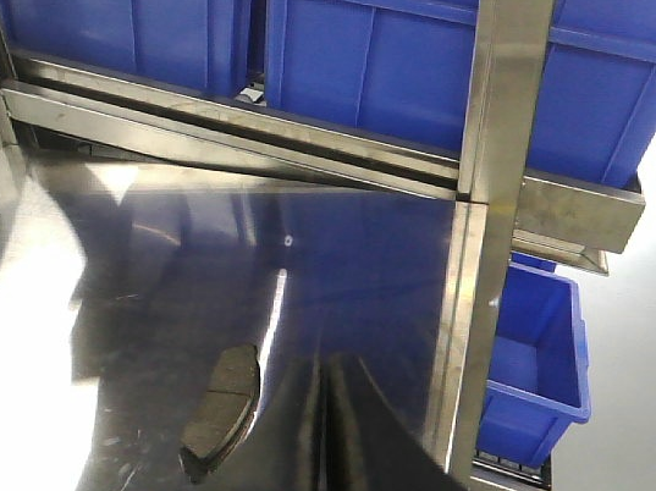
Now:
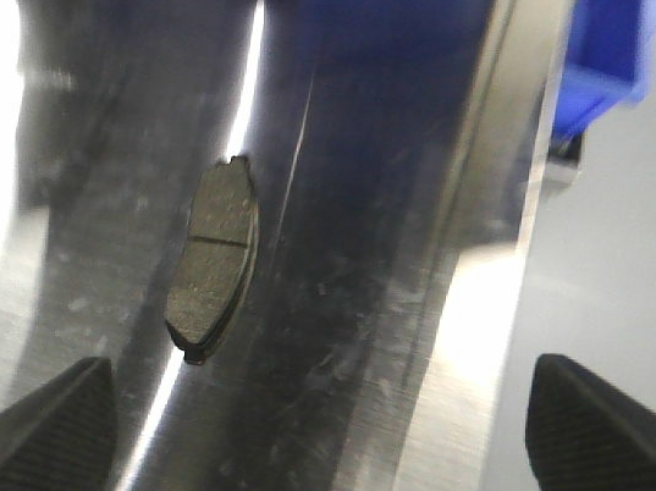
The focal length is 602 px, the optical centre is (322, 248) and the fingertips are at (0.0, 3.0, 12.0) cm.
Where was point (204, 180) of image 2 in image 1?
[223, 355]
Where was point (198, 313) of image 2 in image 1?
[207, 437]
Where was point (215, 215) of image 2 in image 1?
[228, 376]
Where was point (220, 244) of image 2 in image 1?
[230, 394]
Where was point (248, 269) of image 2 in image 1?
[249, 414]
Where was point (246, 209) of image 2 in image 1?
[251, 373]
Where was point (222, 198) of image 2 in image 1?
[235, 366]
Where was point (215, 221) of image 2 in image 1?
[227, 380]
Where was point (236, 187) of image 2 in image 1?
[246, 360]
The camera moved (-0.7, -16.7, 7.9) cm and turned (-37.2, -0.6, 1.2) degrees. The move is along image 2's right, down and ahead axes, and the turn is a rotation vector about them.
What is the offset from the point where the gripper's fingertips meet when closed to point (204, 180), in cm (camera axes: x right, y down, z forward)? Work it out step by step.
Same point in image 1: (223, 355)
Lens distortion: small
Without the rotation = (223, 355) rotated by (37.2, 0.6, -1.2) degrees = (218, -58)
Shift in y = -58 - 180 = -238 px
Pixels from centre = -58 - 248 = -306 px
Depth = (focal length × move down - pixels from centre × move ahead) / shift = (602 × (-16.7) - (-306) × 7.9) / (-238) = (-10053.4 - (-2417.4)) / (-238) = -7636 / (-238) = 32.1 cm
Right of the camera = (x - centre x) × depth / focal length = (204 - 322) × 32.1 / 602 = -6.3 cm
Down from the camera = (y - centre y) × depth / focal length = (180 - 248) × 32.1 / 602 = -3.6 cm
Offset = (right, down, depth) - fingertips = (-6.3, -3.6, 32.1) - (0.0, 3.0, 12.0) = (-6.3, -6.6, 20.1) cm
If I closed now, would that point be between the fingertips? no
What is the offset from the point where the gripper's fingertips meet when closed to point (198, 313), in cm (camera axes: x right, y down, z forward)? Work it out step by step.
Same point in image 1: (207, 437)
Lens distortion: small
Without the rotation = (207, 437) rotated by (37.2, 0.6, -1.2) degrees = (212, 34)
Shift in y = 34 - 313 = -279 px
Pixels from centre = 34 - 248 = -214 px
Depth = (focal length × move down - pixels from centre × move ahead) / shift = (602 × (-16.7) - (-214) × 7.9) / (-279) = (-10053.4 - (-1690.6)) / (-279) = -8362.8 / (-279) = 30.0 cm
Right of the camera = (x - centre x) × depth / focal length = (198 - 322) × 30.0 / 602 = -6.2 cm
Down from the camera = (y - centre y) × depth / focal length = (313 - 248) × 30.0 / 602 = 3.2 cm
Offset = (right, down, depth) - fingertips = (-6.2, 3.2, 30.0) - (0.0, 3.0, 12.0) = (-6.2, 0.2, 18.0) cm
If I closed now, would that point be between the fingertips? no
